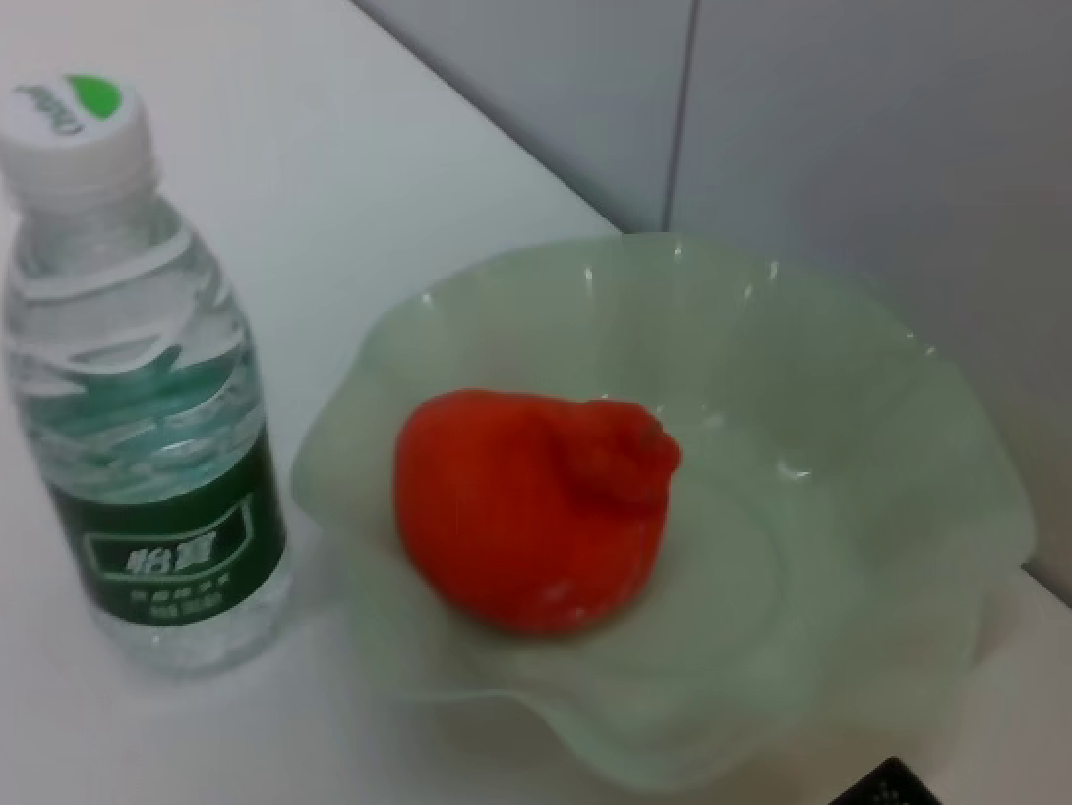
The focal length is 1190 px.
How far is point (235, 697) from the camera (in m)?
0.36
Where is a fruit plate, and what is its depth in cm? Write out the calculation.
Position in the image: (892, 526)
Edge pixels: (344, 380), (976, 633)
Span in the image = √((976 − 344)² + (633 − 380)²) = 681 px
Physical span ≈ 20.4 cm
Depth = focal length × physical span / span in the image = 1190 × 20.4 / 681 = 35.6 cm
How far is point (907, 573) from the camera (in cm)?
37.2
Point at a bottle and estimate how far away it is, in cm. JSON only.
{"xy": [134, 369], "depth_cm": 28.1}
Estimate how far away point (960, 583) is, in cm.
35.3
